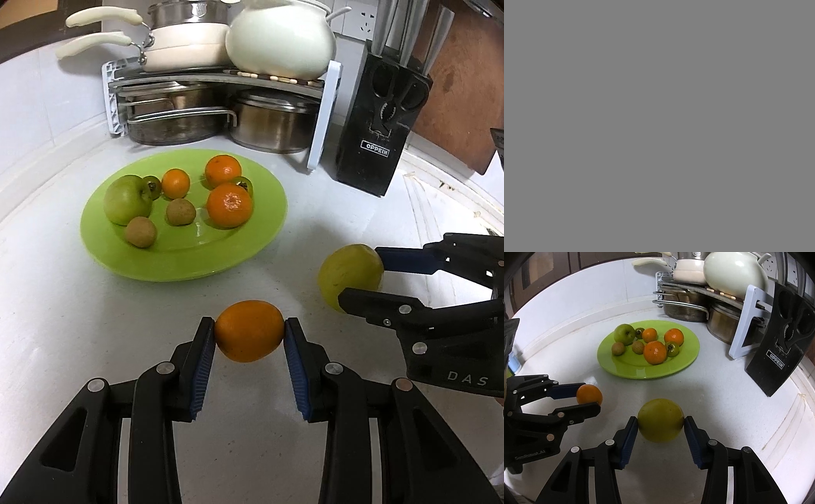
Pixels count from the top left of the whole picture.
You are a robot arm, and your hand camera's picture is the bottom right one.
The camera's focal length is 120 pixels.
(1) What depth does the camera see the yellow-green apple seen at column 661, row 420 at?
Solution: Approximately 10.8 cm.
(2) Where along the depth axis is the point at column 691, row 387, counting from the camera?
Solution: 19.4 cm.
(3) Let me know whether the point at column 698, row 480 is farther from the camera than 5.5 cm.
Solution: yes
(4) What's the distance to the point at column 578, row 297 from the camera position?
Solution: Roughly 32.1 cm from the viewpoint.
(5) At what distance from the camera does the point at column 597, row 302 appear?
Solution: It's about 37.6 cm away.
